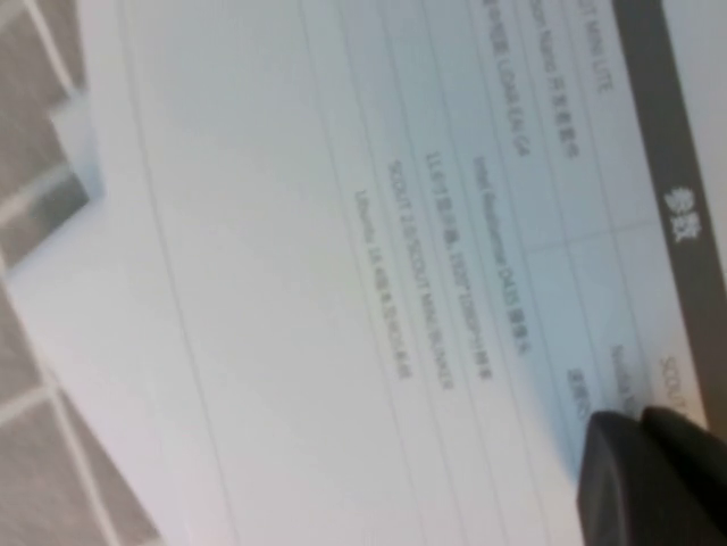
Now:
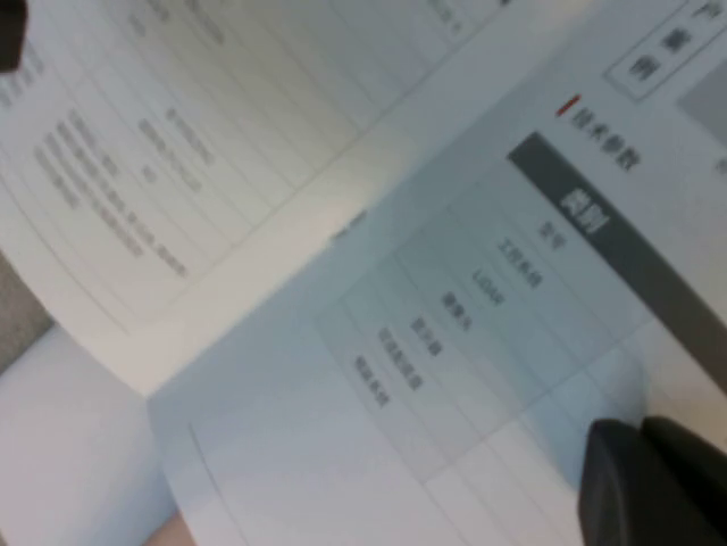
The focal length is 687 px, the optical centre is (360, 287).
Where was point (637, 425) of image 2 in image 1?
on the gripper
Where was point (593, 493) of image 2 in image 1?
on the gripper
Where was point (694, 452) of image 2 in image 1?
on the gripper
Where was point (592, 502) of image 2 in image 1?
on the gripper
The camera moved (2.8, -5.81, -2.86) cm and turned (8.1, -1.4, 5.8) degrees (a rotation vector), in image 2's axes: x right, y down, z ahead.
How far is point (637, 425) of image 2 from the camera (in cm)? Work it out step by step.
Same point in image 1: it moves with the camera, so can't triangulate
Depth ≈ 12.2 cm
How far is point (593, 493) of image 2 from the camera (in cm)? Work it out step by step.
Same point in image 1: it moves with the camera, so can't triangulate
Depth ≈ 11.1 cm
